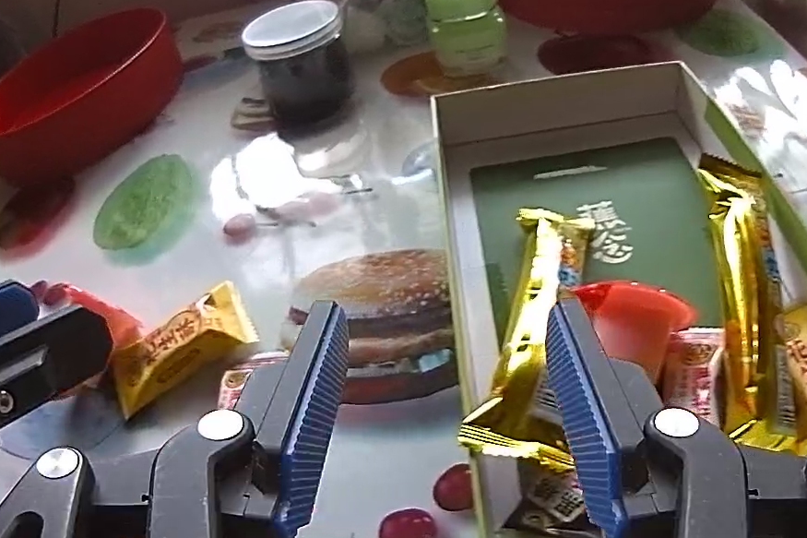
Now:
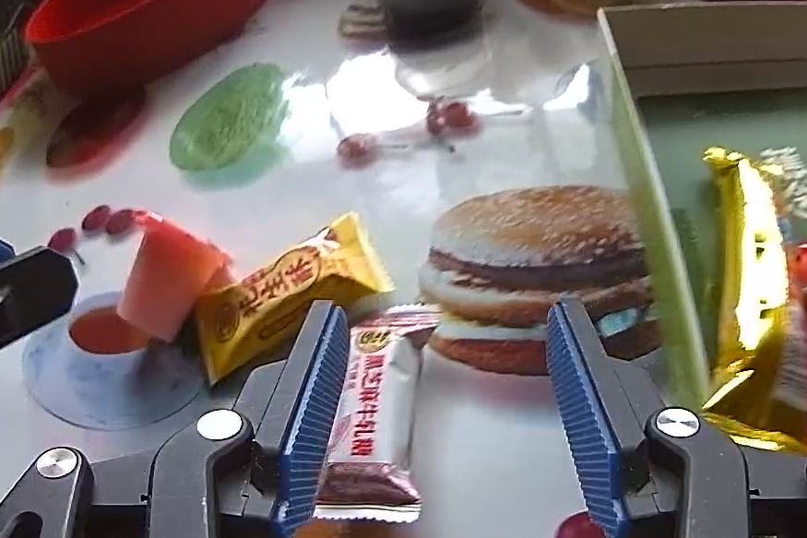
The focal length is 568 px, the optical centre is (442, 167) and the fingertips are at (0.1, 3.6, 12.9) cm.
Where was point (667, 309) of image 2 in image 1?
[459, 351]
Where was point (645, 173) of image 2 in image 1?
[451, 237]
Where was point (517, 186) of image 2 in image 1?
[363, 253]
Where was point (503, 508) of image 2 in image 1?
[340, 508]
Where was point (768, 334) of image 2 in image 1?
[526, 364]
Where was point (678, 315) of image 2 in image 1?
[463, 356]
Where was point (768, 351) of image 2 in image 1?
[524, 377]
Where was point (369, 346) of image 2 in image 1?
[234, 384]
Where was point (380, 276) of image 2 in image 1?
[248, 330]
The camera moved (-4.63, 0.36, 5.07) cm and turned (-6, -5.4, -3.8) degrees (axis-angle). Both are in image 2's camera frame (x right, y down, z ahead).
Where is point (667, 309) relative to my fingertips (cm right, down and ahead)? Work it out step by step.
Match in image 1: (459, 351)
Lens distortion: too large to triangulate
Estimated depth ≈ 16.5 cm
Right of the camera ≈ 7.1 cm
Down from the camera ≈ 4.5 cm
From the fingertips = (right, down, depth) − fingertips = (7.1, 4.5, 16.5) − (0.1, 3.6, 12.9) = (7.0, 0.9, 3.6) cm
Would the fingertips close on that exact spot? no
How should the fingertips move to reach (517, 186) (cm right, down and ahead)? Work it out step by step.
Match in image 1: (363, 253)
Lens distortion: small
Corrected for the turn = (363, 253) rotated by (6, 5.4, 3.8) degrees = (414, 189)
Disparity in x = 414 − 517 = -103 px
Pixels from centre = 414 − 442 = -28 px
Depth = (focal length × move right − pixels from centre × move ahead) ÷ disparity = (568 × (-4.63) − (-28) × 5.07) ÷ (-103) = (-2629.84 − (-141.96)) ÷ (-103) = -2487.88 ÷ (-103) = 24.2 cm
Right of the camera = (x − centre x) × depth ÷ focal length = (517 − 442) × 24.2 ÷ 568 = 3.2 cm
Down from the camera = (y − centre y) × depth ÷ focal length = (186 − 167) × 24.2 ÷ 568 = 0.8 cm
From the fingertips = (right, down, depth) − fingertips = (3.2, 0.8, 24.2) − (0.1, 3.6, 12.9) = (3.1, -2.8, 11.3) cm
Would the fingertips close on that exact spot? no
